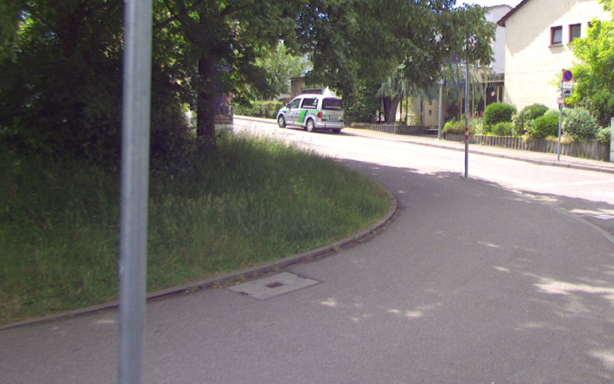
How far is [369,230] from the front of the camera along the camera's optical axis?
25.0 feet

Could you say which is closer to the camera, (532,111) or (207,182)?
(207,182)

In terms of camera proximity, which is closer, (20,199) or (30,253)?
(30,253)

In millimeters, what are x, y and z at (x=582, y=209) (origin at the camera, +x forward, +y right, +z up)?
(10564, 5145, -321)

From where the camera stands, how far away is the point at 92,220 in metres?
7.62

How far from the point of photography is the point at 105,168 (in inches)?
363

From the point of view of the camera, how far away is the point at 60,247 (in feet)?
20.9

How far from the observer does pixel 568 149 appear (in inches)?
861

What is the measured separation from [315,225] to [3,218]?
3.60 meters

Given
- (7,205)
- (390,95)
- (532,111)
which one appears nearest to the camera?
(7,205)

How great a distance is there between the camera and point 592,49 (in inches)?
872

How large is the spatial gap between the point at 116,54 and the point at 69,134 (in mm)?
1383

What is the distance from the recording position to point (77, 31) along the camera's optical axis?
939 cm

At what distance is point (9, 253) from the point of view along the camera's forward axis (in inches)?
242

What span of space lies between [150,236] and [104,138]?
3204 millimetres

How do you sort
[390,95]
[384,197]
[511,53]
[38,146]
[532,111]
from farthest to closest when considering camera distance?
1. [390,95]
2. [511,53]
3. [532,111]
4. [384,197]
5. [38,146]

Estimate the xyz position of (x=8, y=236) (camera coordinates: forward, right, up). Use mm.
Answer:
(6674, -3147, -438)

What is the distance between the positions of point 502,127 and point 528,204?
15472 millimetres

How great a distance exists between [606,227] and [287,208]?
5223 millimetres

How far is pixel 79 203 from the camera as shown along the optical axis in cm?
791

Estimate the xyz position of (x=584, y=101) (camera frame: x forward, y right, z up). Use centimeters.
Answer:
(2158, 1070, 333)

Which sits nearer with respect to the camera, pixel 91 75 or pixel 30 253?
pixel 30 253

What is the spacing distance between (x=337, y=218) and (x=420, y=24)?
4.26m
